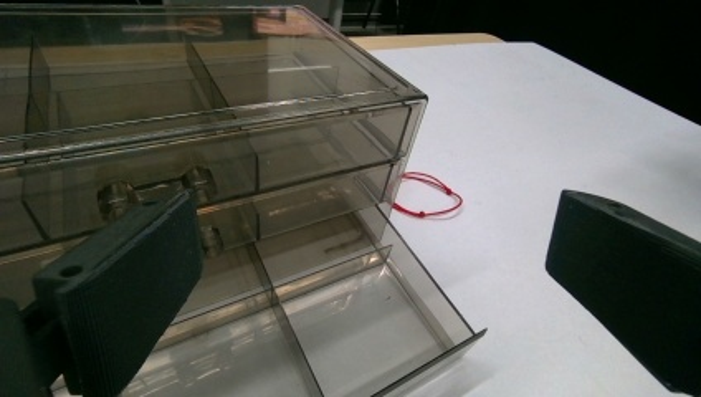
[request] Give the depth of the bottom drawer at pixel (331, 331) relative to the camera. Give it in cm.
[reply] about 18.4 cm
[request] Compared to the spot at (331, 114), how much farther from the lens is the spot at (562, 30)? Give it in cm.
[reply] about 96.7 cm
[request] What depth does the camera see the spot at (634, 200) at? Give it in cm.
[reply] about 32.2 cm
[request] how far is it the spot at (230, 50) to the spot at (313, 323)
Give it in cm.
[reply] about 18.5 cm
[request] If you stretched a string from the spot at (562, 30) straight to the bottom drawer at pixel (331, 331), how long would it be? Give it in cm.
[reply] about 128.9 cm
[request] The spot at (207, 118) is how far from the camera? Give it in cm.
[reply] about 12.9 cm
